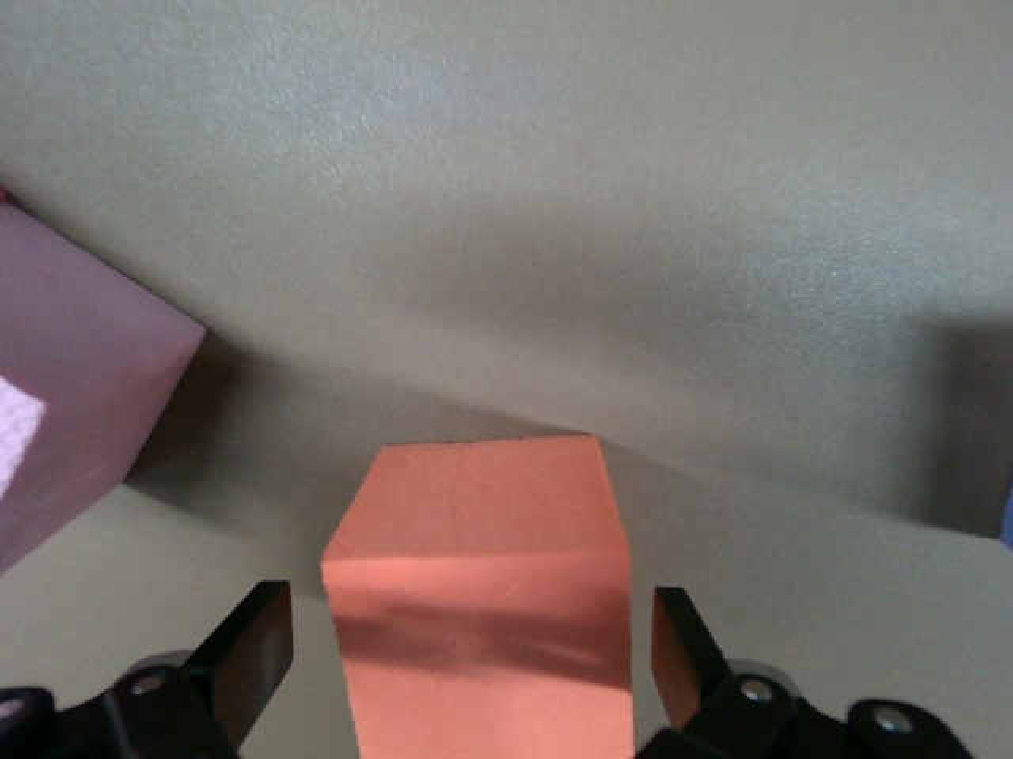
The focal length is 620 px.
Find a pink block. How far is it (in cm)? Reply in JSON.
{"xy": [477, 560], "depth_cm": 12.2}
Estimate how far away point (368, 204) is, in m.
0.158
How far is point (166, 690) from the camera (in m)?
0.103
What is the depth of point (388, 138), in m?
0.153
